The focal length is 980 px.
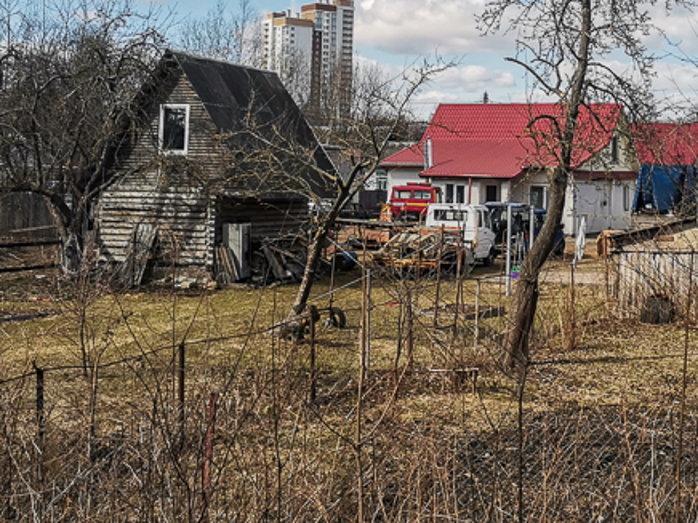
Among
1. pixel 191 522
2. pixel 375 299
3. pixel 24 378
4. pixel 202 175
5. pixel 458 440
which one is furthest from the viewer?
pixel 202 175

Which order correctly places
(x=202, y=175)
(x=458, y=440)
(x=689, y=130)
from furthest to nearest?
1. (x=202, y=175)
2. (x=689, y=130)
3. (x=458, y=440)

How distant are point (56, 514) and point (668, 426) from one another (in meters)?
5.60

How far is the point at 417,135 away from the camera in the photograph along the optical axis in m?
41.3

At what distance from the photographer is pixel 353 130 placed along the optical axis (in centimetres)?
1713

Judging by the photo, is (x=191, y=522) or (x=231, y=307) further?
(x=231, y=307)

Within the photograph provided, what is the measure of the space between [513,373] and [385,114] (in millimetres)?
7162

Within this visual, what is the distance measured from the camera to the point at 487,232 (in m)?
29.6

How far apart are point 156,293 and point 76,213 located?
8.62 feet

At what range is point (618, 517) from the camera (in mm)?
4214

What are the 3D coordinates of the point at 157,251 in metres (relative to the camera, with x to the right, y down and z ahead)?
(-4.18, -0.30, 23.10)

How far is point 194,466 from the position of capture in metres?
5.32

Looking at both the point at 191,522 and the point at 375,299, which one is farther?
the point at 375,299

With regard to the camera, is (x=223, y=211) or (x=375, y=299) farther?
(x=223, y=211)

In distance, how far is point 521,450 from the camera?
385cm

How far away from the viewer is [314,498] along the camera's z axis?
4.38 m

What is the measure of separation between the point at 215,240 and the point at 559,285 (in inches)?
315

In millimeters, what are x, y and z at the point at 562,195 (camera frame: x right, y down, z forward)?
(2576, -782, 11655)

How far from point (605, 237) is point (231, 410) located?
13.2 meters

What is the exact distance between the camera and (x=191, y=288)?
71.5 feet

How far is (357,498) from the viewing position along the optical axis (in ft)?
13.9

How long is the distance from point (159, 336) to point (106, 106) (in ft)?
32.4

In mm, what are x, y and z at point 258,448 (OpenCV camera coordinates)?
(-433, 930, 5324)
